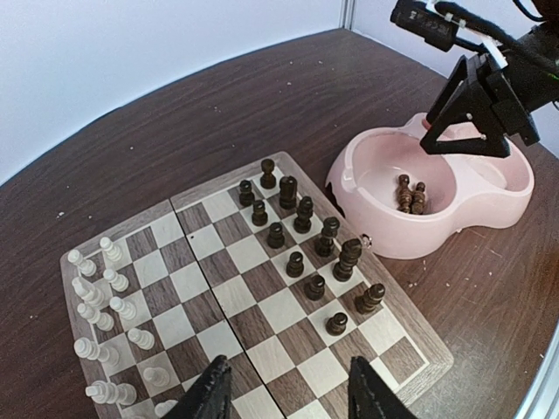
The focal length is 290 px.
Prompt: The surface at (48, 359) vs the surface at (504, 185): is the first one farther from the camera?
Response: Nope.

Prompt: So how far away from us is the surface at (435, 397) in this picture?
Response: 207 millimetres.

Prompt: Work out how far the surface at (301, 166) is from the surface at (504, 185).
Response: 295 millimetres.

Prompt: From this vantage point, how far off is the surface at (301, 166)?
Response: 359 millimetres.

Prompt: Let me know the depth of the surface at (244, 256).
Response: 260 millimetres.

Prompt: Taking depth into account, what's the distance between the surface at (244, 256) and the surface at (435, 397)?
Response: 220 millimetres.

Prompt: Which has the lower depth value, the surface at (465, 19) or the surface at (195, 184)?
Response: The surface at (465, 19).

